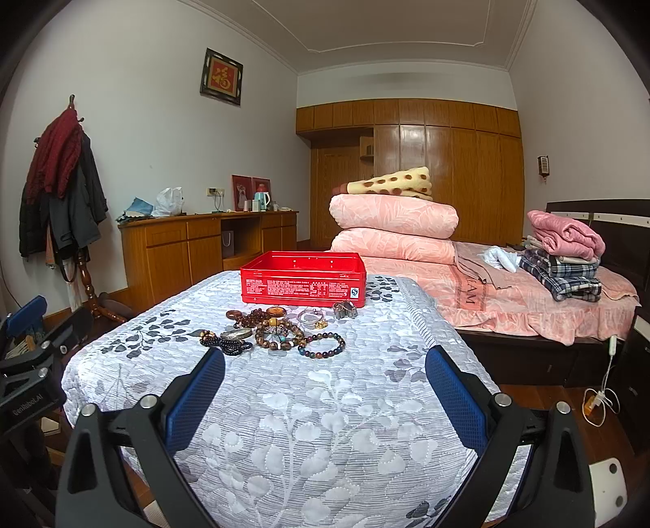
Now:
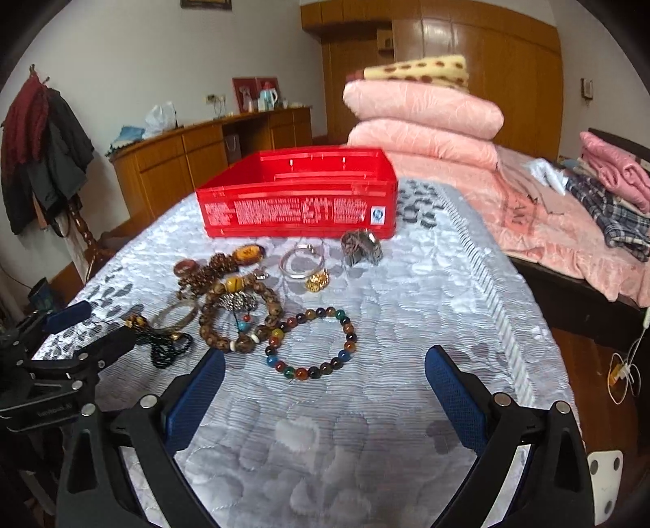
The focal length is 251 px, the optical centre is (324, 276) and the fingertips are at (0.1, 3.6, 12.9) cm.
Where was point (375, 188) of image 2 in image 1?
[353, 276]
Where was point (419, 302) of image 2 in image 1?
[378, 332]
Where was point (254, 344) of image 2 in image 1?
[291, 346]
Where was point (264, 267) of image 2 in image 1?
[287, 318]
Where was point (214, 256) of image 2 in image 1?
[253, 310]
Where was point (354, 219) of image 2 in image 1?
[340, 295]
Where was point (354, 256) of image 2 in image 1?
[341, 314]
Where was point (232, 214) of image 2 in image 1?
[264, 287]
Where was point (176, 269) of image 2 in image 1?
[228, 314]
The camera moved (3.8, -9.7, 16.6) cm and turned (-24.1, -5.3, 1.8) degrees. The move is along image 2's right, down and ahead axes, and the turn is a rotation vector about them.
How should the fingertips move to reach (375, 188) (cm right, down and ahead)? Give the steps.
In image 1: (353, 276)
Lens distortion: too large to triangulate
Depth by eye ≈ 24.4 cm
Right of the camera ≈ 5.2 cm
Down from the camera ≈ -9.2 cm
Offset = (right, down, depth) - fingertips = (5.2, -9.2, 24.4) - (0.1, 3.6, 12.9) = (5.1, -12.8, 11.5) cm
Would closing now pinch that exact spot? no
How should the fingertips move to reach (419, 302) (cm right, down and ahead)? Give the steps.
In image 1: (378, 332)
Lens distortion: small
With the camera's turn undone = (378, 332) rotated by (24.1, 5.3, -1.8) degrees = (403, 223)
Parallax in y = 223 - 302 = -79 px
Pixels from centre = 223 - 276 = -53 px
Depth = (focal length · move down - pixels from centre · move ahead) / parallax = (251 · (-9.7) - (-53) · 16.6) / (-79) = (-2434.7 - (-879.8)) / (-79) = -1554.9 / (-79) = 19.7 cm
Right of the camera ≈ 7.8 cm
Down from the camera ≈ 2.1 cm
Offset = (right, down, depth) - fingertips = (7.8, 2.1, 19.7) - (0.1, 3.6, 12.9) = (7.7, -1.5, 6.8) cm
Would closing now pinch that exact spot? no
